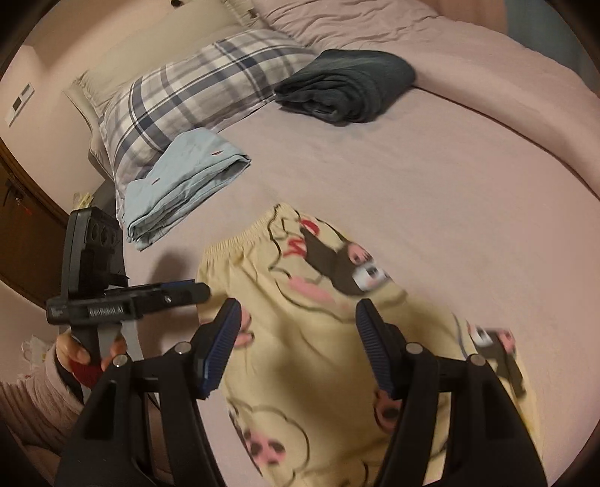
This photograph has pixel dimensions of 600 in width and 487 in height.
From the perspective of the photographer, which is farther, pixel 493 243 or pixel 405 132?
pixel 405 132

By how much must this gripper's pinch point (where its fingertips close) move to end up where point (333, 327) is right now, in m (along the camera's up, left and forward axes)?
(-0.034, -0.025, 0.056)

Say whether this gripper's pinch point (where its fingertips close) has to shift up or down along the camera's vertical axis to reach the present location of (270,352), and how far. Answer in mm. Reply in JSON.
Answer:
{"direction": "down", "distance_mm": 56}

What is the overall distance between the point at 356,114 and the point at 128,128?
1.642 feet

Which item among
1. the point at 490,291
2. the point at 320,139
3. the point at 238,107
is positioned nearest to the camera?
the point at 490,291

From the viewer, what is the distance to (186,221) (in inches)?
13.12

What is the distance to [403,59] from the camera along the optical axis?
33.8cm

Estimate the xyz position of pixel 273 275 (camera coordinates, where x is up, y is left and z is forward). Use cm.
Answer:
(-3.0, 2.9, 21.9)

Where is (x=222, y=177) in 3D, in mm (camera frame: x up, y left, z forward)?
(110, 133, 352)

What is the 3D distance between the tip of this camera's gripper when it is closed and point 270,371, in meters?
0.086

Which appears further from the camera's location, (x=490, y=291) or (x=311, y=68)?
(x=311, y=68)

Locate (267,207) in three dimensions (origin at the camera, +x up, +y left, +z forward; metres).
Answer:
(0.049, 0.048, 0.298)

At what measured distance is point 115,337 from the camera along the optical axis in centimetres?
15.5

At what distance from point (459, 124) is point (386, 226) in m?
0.267

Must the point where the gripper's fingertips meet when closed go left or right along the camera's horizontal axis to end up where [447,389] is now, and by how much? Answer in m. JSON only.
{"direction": "right", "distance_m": 0.056}

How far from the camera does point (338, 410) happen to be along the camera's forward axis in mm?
145

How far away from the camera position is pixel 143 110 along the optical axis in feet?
1.200

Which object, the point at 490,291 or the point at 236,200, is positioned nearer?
the point at 490,291

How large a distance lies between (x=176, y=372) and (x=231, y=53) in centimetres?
64.1

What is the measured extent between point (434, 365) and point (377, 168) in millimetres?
261

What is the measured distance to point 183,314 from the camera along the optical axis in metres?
0.247

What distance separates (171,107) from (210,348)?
527 mm

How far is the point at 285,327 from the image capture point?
0.191 m

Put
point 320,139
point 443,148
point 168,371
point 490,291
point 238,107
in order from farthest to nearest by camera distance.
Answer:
point 238,107, point 320,139, point 443,148, point 490,291, point 168,371

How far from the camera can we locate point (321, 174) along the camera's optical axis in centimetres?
30.1

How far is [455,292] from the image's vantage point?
178 mm

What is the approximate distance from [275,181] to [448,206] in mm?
232
